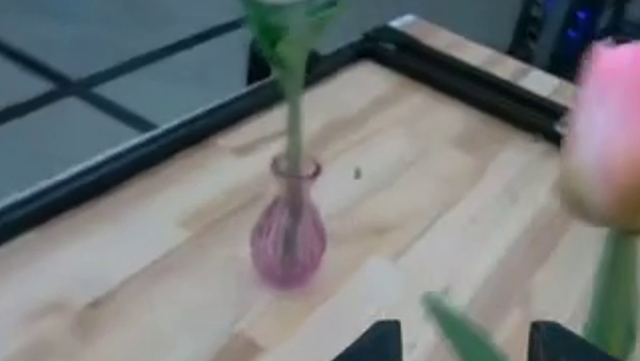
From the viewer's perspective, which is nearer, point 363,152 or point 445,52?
point 363,152

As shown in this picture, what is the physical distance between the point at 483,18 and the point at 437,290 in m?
3.078

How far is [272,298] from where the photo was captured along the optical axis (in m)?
0.528

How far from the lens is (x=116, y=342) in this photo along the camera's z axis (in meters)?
0.480

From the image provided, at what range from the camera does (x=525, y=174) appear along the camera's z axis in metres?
0.717

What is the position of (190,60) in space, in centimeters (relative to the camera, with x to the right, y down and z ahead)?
(-48.4, -45.3, 262.7)

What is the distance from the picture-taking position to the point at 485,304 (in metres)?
0.548

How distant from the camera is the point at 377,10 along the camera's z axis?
128.70 inches

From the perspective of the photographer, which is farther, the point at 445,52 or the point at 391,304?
the point at 445,52

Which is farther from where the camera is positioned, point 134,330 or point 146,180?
point 146,180

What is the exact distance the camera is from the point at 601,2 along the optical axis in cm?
254.0

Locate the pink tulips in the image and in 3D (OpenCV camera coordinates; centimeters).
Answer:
[637, 130], at (7.1, -1.1, 13.7)

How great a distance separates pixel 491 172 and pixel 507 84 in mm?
188

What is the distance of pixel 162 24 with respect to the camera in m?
2.832

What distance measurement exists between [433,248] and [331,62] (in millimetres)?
336

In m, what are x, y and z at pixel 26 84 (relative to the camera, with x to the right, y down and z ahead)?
(-0.970, -0.313, 2.351)

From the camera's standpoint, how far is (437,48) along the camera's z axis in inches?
37.45

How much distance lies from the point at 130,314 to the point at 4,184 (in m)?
1.589
